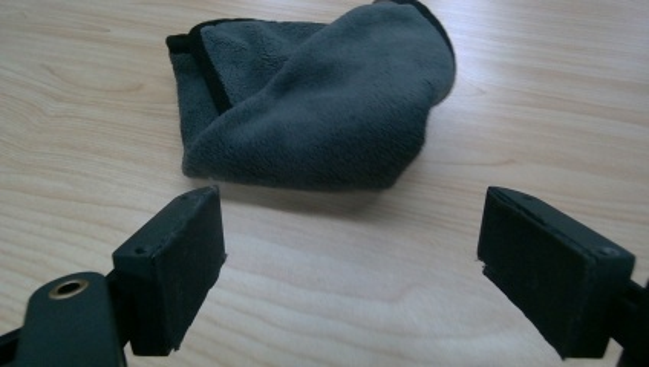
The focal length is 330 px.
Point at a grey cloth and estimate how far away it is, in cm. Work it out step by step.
Pixel: (306, 95)
Edge pixels: (181, 117), (451, 88)
Size in the image = √((451 - 181)² + (117 - 88)²) = 272 px
Physical size ≈ 17.1 cm
Distance from the camera = focal length × physical size / size in the image = 330 × 17.1 / 272 = 20.7 cm
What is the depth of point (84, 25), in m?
0.307
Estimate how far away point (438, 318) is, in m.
0.160
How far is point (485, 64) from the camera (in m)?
0.265
